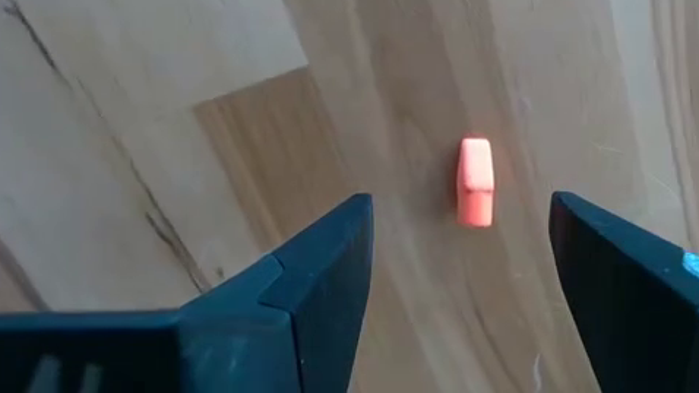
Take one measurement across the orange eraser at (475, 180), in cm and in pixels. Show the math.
True size ≈ 2.6 cm
Edges: (475, 138), (475, 227)
Apparent size = 227 - 138 = 89 px
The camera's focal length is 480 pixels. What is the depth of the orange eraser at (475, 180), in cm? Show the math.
Depth = focal length · true size / apparent size = 480 · 2.6 / 89 = 14.0 cm
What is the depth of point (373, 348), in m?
0.149
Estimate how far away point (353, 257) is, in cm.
8.5
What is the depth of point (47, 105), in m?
0.115
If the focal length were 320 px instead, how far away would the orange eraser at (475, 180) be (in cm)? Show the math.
Depth = focal length · true size / apparent size = 320 · 2.6 / 89 = 9.3 cm
